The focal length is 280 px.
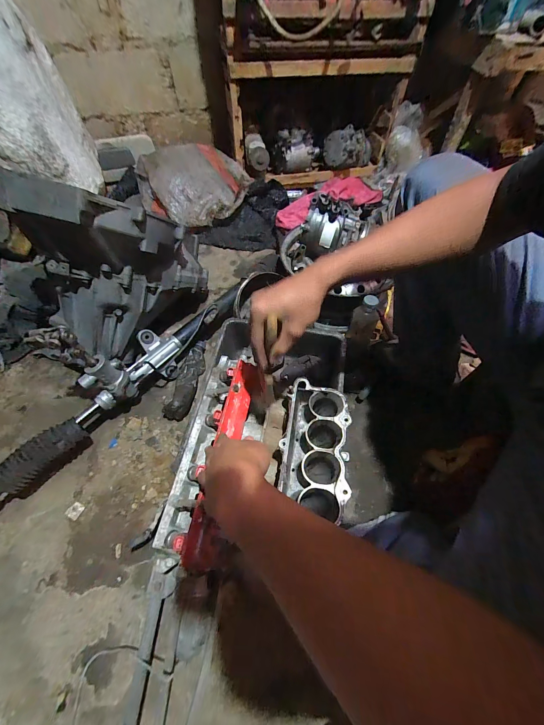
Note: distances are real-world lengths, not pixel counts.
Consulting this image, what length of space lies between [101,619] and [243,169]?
1.242 meters

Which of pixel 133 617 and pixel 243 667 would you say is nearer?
pixel 243 667

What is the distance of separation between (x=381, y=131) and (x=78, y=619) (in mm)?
1618

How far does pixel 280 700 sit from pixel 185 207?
4.083ft

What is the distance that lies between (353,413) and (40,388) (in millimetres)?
808

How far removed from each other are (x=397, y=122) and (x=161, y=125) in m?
0.876

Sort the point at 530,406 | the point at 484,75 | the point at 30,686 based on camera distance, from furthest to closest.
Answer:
the point at 484,75
the point at 30,686
the point at 530,406

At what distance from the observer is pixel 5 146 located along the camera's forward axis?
2.296 ft

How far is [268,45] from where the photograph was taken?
764 millimetres

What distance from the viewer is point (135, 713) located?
400 mm

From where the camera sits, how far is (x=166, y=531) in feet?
1.339

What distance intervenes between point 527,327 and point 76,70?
1.414 m

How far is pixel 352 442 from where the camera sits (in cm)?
67.9

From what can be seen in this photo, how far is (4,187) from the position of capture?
43.0 centimetres

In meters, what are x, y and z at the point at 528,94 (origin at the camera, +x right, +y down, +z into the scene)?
(0.772, -0.806, 0.842)

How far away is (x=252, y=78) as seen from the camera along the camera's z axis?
821mm

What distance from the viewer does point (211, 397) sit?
1.719ft

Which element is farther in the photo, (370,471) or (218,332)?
(218,332)

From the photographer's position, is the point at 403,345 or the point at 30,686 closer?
the point at 30,686

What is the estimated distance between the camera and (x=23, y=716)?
1.422ft

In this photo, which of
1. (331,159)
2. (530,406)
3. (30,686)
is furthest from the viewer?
(331,159)

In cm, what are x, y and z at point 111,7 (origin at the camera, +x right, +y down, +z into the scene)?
(-47.4, -105.1, 82.8)

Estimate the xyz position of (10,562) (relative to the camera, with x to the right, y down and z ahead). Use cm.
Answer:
(-50.1, 38.3, 53.6)
